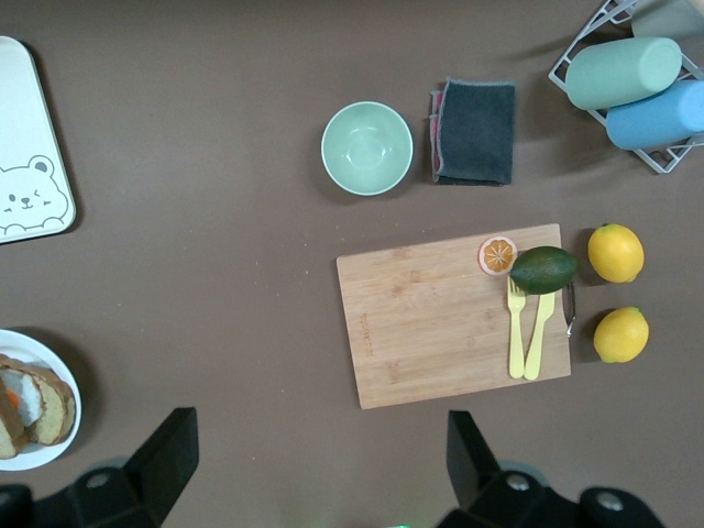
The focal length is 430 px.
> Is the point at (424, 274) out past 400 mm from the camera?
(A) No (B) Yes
B
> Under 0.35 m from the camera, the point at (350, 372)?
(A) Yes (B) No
B
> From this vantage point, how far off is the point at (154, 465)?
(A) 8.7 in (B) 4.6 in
B
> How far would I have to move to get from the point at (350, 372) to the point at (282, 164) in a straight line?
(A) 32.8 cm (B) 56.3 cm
A
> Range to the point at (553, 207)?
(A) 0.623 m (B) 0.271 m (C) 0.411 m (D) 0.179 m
A
